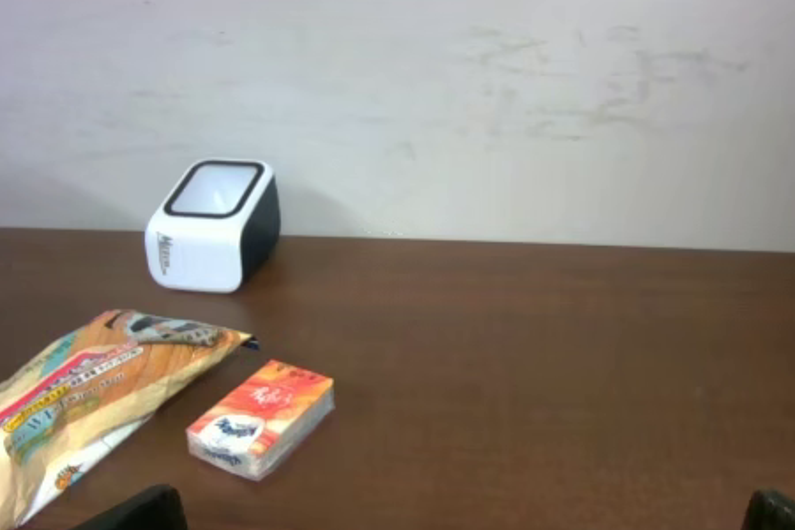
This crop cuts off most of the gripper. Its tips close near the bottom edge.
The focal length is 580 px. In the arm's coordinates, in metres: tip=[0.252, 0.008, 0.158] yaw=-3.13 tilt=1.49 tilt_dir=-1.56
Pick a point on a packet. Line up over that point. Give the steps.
Packet: at (0, 456)
Where the gripper would land: below the picture
Error right in the picture ~ -0.228 m
Error up in the picture ~ 0.142 m
Picture right, in the arm's axes = (cos(yaw), sin(yaw)) = (cos(-3.13), sin(-3.13)) = (-1.000, -0.012)
Picture up, in the arm's axes = (-sin(yaw), cos(yaw)) = (0.012, -1.000)
Move = error right * picture right + error up * picture up = -0.228 * (-1.000, -0.012) + 0.142 * (0.012, -1.000) = (0.230, -0.139) m
New position = tip + move = (0.252, 0.008) + (0.230, -0.139) = (0.482, -0.131) m
Length of the move = sqrt(0.230**2 + (-0.139)**2) = 0.269 m
Lined up before the move (within 0.02 m)? 0.269 >= 0.02, so no
